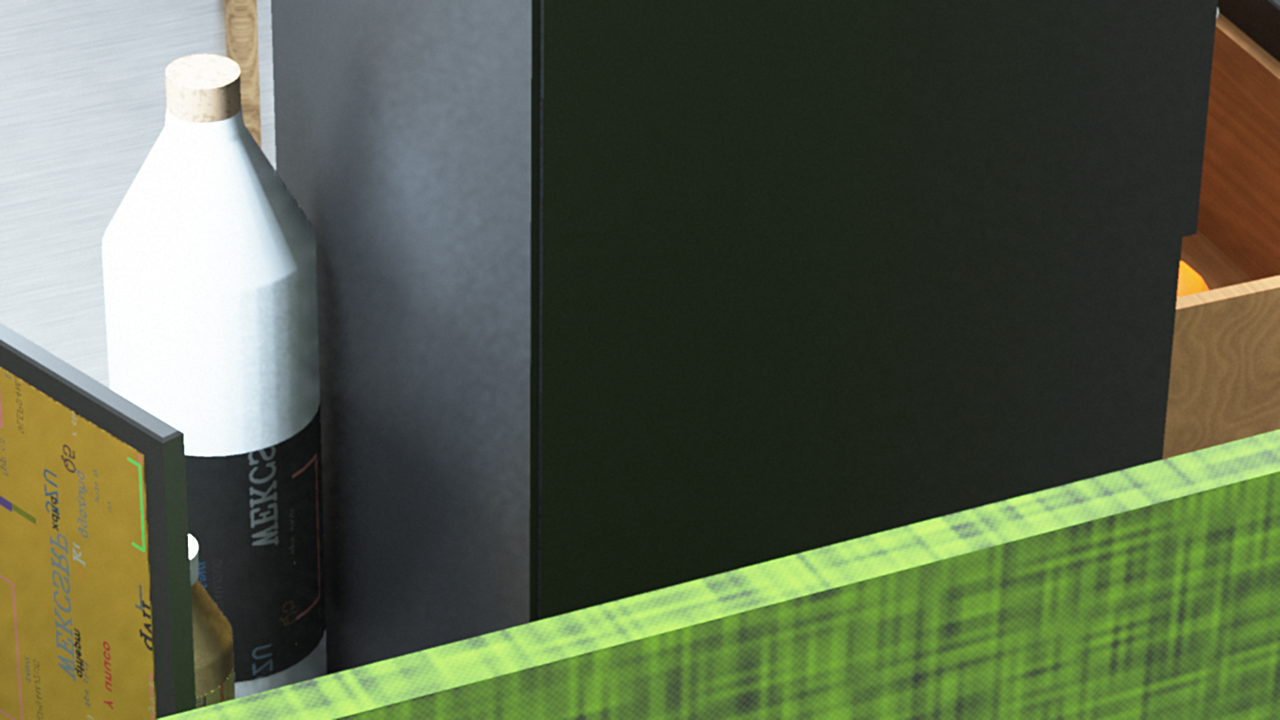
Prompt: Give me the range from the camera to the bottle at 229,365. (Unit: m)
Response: The bottle at 229,365 sits 1.82 meters from the camera.

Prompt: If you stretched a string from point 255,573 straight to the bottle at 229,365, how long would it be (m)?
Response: Going straight from point 255,573 to the bottle at 229,365 covers 0.10 meters.

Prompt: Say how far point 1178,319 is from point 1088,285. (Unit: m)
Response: The 3D distance between point 1178,319 and point 1088,285 comes to 0.06 meters.

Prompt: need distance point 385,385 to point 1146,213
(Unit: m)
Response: Between point 385,385 and point 1146,213, the distance is 0.32 meters.

